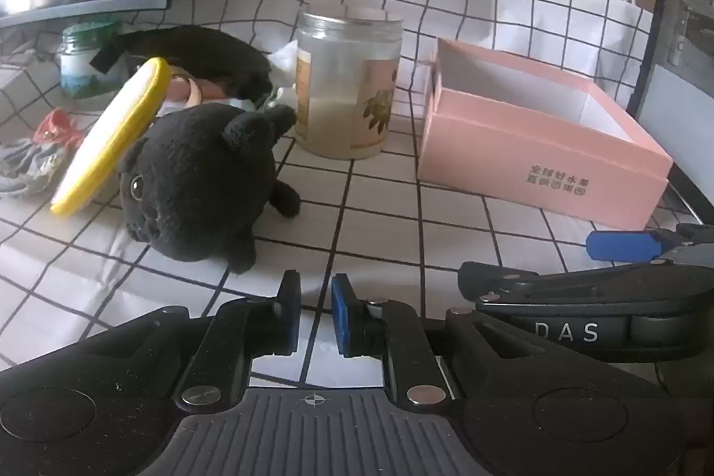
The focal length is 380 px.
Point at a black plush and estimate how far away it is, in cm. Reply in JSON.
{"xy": [197, 181], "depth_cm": 14.2}
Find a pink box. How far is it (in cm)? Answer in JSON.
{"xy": [514, 128], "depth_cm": 21.9}
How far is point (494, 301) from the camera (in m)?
0.128
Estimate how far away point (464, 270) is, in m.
0.175
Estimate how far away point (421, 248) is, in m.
0.205
